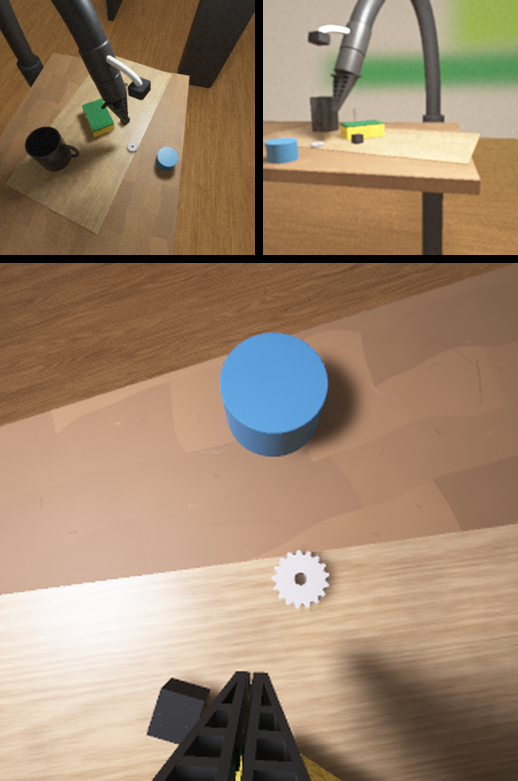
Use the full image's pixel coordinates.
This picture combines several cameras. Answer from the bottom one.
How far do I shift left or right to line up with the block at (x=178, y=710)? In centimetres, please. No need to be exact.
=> left by 4 cm
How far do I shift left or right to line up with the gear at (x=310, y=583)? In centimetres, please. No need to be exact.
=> right by 3 cm
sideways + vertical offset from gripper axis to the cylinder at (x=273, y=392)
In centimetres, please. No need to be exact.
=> right by 0 cm; up by 11 cm
